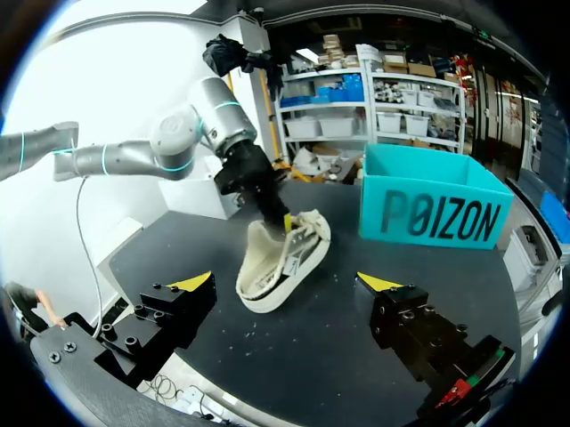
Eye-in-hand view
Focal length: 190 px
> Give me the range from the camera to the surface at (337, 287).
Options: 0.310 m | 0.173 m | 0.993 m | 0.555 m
0.310 m
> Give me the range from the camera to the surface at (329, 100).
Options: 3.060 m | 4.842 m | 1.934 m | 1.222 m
1.934 m
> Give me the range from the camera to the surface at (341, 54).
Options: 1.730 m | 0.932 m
1.730 m
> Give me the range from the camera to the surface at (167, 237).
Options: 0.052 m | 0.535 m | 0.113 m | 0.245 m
0.535 m
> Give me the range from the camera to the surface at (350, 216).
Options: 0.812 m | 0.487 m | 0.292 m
0.487 m
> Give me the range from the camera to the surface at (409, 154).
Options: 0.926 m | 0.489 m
0.489 m
